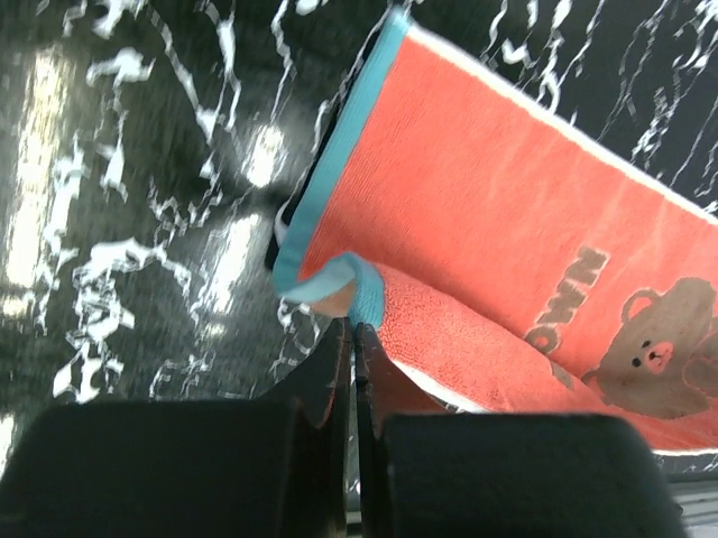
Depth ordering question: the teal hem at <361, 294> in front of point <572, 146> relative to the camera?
Yep
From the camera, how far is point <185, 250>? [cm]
About 20.2 cm
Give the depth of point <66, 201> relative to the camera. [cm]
About 17.5 cm
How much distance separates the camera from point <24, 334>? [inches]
About 7.4 in
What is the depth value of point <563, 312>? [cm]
About 32.3 cm
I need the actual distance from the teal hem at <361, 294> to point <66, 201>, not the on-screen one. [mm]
About 126 mm
